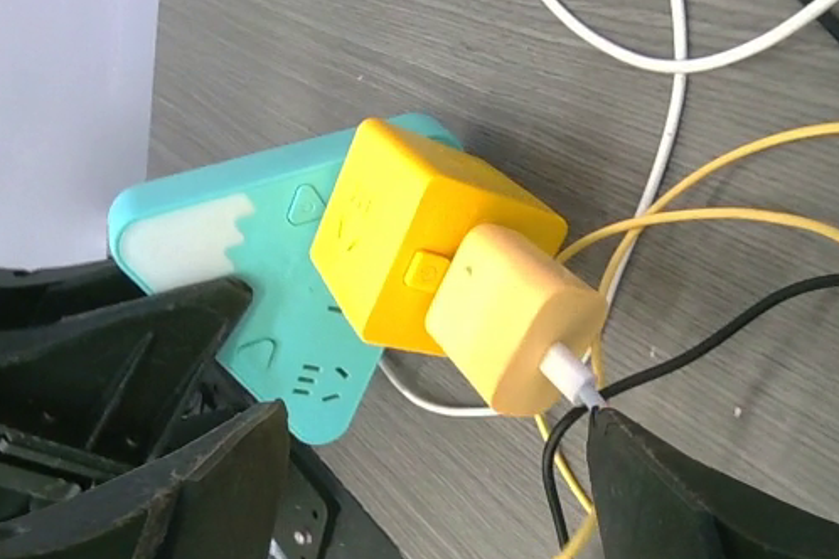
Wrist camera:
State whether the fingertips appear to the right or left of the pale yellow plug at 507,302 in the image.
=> left
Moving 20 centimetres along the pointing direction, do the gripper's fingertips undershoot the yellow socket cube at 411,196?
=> No
